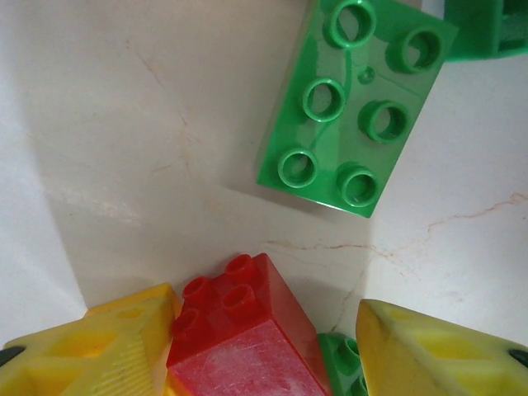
Cutting the print down the middle and keeping only the right piece, would you still have most of the six-stud green brick at (355, 115)?

yes

After img = np.fliplr(img), which side of the six-stud green brick at (355, 115) is the red brick at (239, 331) on, left or right?

right

